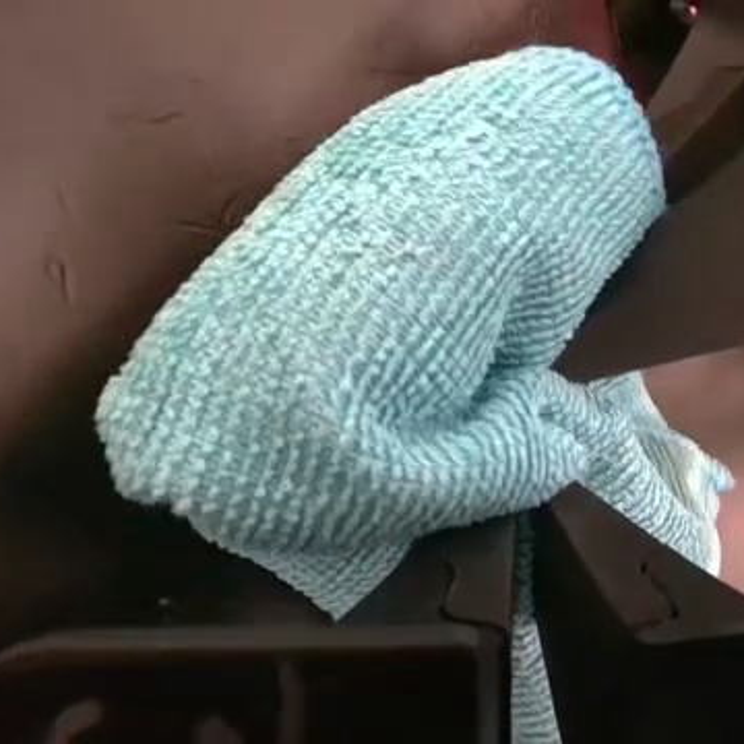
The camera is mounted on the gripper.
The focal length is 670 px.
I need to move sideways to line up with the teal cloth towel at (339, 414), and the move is 2.5 centimetres to the left.
